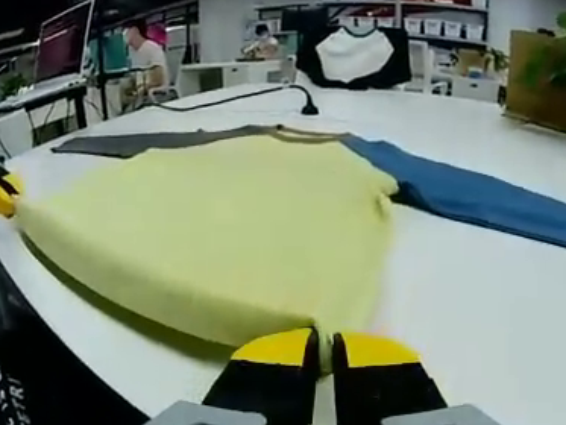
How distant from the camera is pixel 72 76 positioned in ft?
2.366

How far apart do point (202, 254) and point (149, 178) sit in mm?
171

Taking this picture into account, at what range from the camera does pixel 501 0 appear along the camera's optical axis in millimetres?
3196

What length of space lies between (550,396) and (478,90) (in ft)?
9.728

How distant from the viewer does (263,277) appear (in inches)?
6.99

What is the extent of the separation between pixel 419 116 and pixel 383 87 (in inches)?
19.87

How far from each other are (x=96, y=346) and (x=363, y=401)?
0.154 meters

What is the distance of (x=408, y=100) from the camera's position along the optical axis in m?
0.826

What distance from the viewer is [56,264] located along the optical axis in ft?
0.667

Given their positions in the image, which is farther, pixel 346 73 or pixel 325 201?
pixel 346 73

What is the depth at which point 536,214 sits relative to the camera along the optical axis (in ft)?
0.781

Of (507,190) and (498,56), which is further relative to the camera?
(498,56)

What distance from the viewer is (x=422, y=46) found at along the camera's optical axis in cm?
194.1

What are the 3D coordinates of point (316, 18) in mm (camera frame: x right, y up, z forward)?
(359, 2422, 3482)

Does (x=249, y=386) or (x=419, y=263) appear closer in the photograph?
(x=249, y=386)

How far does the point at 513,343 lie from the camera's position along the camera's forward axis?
5.11 inches

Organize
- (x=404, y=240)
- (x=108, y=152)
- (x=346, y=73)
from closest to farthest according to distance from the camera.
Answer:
(x=404, y=240) < (x=108, y=152) < (x=346, y=73)

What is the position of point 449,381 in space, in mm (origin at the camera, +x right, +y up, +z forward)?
(75, -83, 121)

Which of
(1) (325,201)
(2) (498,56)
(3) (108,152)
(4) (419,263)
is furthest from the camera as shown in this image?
(2) (498,56)

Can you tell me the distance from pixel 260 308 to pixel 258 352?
0.046 m

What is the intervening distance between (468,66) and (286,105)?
102.80 inches

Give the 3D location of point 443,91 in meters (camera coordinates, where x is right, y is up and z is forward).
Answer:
(1.287, 0.972, 2.222)

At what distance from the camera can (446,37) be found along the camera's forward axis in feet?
12.523
